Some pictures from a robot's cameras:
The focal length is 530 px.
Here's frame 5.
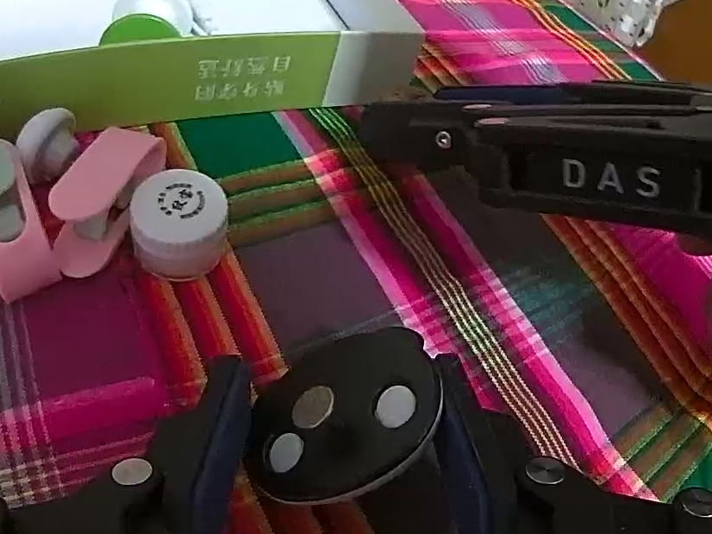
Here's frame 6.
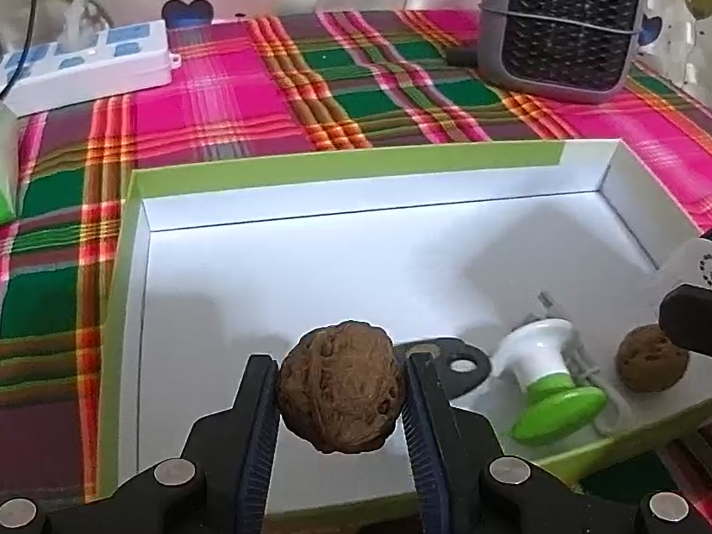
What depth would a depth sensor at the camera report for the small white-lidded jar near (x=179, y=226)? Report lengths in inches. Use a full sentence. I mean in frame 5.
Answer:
From the lens, the small white-lidded jar near (x=179, y=226) is about 5.2 inches away.
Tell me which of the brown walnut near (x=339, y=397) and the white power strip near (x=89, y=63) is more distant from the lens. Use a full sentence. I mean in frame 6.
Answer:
As for the brown walnut near (x=339, y=397) and the white power strip near (x=89, y=63), the farther away is the white power strip.
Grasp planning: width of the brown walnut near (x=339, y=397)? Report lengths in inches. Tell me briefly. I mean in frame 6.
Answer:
In reality, the brown walnut near (x=339, y=397) is 1.1 inches wide.
